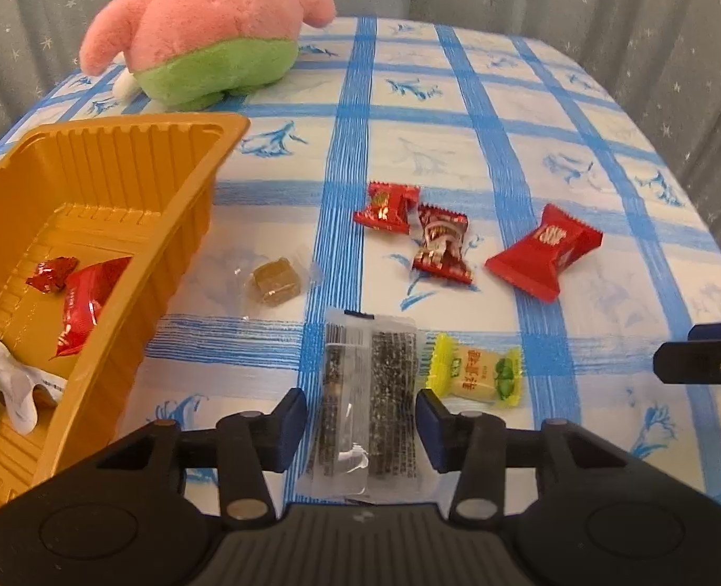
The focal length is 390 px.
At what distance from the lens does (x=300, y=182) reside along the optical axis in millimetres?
255

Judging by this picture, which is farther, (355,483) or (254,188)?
(254,188)

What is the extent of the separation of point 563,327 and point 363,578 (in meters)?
0.193

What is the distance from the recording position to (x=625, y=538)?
0.043 metres

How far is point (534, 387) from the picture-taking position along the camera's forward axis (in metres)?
0.179

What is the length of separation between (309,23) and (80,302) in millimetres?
347

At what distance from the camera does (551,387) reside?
0.178 metres

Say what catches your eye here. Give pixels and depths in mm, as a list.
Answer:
- blue-checked cloth (479, 99): 339 mm
- ribbed orange plastic tray (177, 221): 151 mm
- small yellow candy (474, 370): 173 mm

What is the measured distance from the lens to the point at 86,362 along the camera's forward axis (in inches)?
4.37

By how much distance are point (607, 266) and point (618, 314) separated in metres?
0.038

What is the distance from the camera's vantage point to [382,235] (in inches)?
9.15

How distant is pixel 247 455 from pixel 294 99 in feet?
1.077

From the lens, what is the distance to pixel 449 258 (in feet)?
0.688

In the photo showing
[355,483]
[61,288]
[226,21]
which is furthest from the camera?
[226,21]

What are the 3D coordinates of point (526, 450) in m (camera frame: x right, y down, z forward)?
(0.041, 0.039, 0.086)

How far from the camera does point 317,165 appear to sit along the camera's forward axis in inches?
10.43

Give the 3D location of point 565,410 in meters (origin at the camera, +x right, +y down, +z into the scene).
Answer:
(0.103, 0.058, 0.170)

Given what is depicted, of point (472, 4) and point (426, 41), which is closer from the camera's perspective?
point (426, 41)
